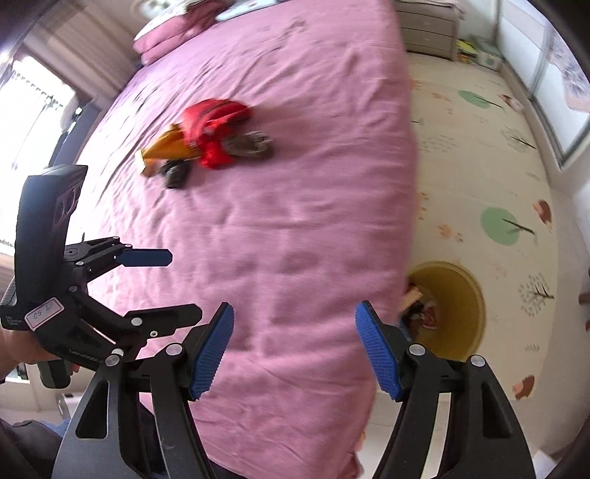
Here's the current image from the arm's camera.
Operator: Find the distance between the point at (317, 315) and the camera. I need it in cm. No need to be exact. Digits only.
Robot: 25
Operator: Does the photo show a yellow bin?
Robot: yes
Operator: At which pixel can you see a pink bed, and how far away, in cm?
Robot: (295, 203), 29 centimeters
